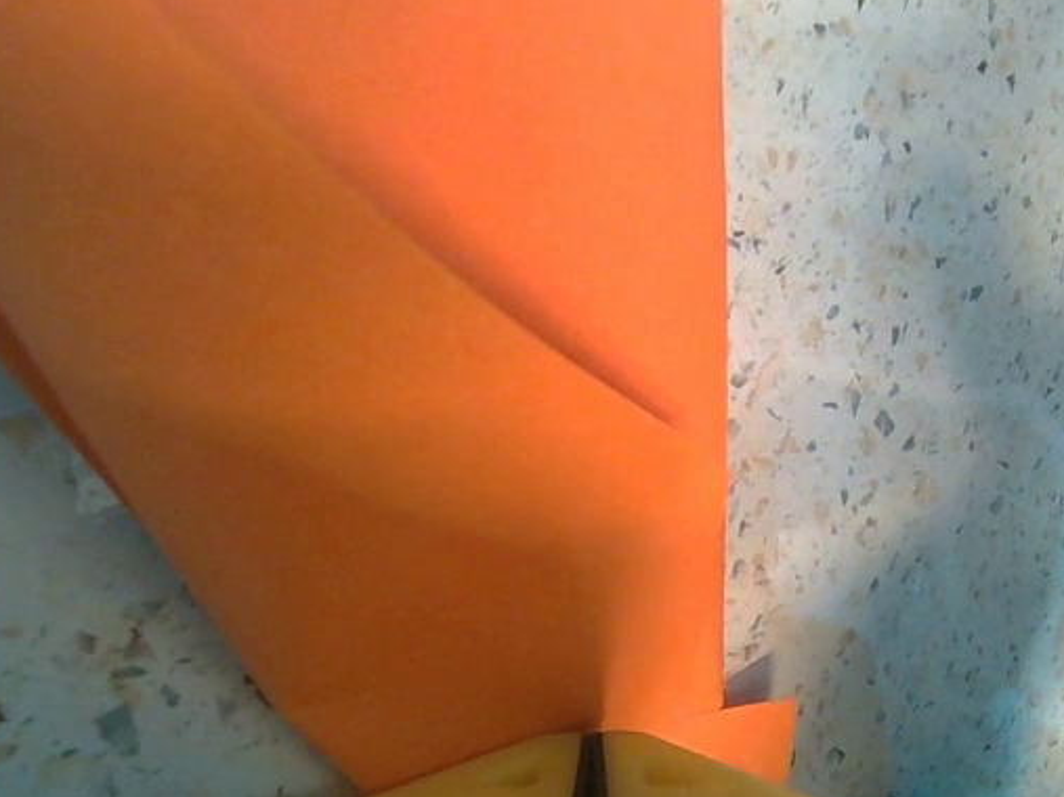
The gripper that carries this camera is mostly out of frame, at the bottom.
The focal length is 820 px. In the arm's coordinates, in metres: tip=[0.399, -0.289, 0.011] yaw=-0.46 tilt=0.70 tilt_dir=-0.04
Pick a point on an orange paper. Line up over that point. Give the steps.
Orange paper: pixel (347, 250)
Going straight down, the gripper lands at: (578, 761)
Offset right in the picture ~ -0.027 m
Offset up in the picture ~ 0.056 m
Picture right, in the arm's axes = (cos(yaw), sin(yaw)) = (cos(-0.46), sin(-0.46)) = (0.896, -0.444)
Picture up, in the arm's axes = (-sin(yaw), cos(yaw)) = (0.444, 0.896)
Move = offset right * picture right + offset up * picture up = -0.027 * (0.896, -0.444) + 0.056 * (0.444, 0.896) = (0.001, 0.062) m
Target = tip + move = (0.399, -0.289) + (0.001, 0.062) = (0.400, -0.227) m
Distance to move = sqrt(0.001**2 + 0.062**2) = 0.062 m
Already lined up (within 0.02 m)? 0.062 >= 0.02, so no
